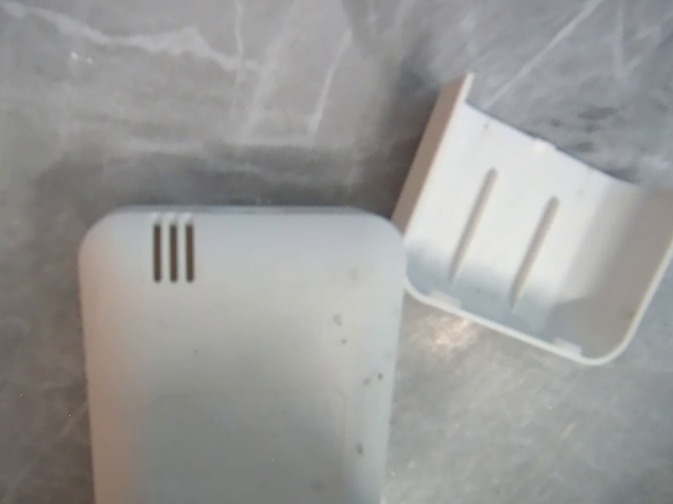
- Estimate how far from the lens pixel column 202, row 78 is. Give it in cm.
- Measured from the camera, pixel column 202, row 78 is 8.3 centimetres away.
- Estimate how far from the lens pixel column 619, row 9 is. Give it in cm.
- Measured from the camera, pixel column 619, row 9 is 11.0 centimetres away.
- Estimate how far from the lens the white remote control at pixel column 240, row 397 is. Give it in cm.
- Measured from the camera, the white remote control at pixel column 240, row 397 is 7.0 centimetres away.
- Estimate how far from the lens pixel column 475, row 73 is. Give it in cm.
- Measured from the camera, pixel column 475, row 73 is 10.1 centimetres away.
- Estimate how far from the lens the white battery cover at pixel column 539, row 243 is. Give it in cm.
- Measured from the camera, the white battery cover at pixel column 539, row 243 is 11.0 centimetres away.
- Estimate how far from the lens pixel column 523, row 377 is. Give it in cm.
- Measured from the camera, pixel column 523, row 377 is 11.5 centimetres away.
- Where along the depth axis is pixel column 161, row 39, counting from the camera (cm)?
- Pixel column 161, row 39 appears at a camera distance of 8.0 centimetres.
